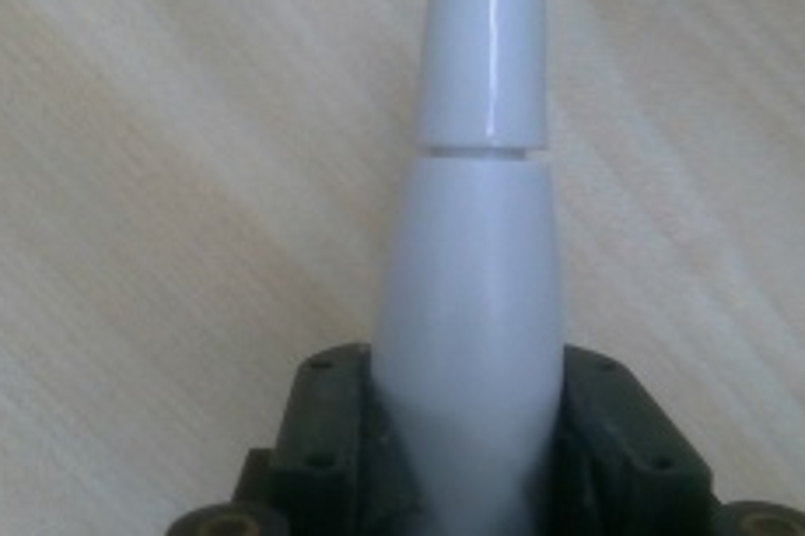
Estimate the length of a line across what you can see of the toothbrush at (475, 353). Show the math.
True size ~ 2.2 cm
Edge pixels: (372, 351), (561, 356)
Size in pixels = sqrt((561 - 372)**2 + (356 - 351)**2) = 189 px
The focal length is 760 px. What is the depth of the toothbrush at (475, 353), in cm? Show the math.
Distance from the camera = focal length * true size / size in pixels = 760 * 2.2 / 189 = 8.8 cm
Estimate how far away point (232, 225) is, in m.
0.123
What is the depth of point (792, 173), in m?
0.122
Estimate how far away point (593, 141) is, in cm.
12.2
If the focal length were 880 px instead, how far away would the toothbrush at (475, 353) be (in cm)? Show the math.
Distance from the camera = focal length * true size / size in pixels = 880 * 2.2 / 189 = 10.2 cm
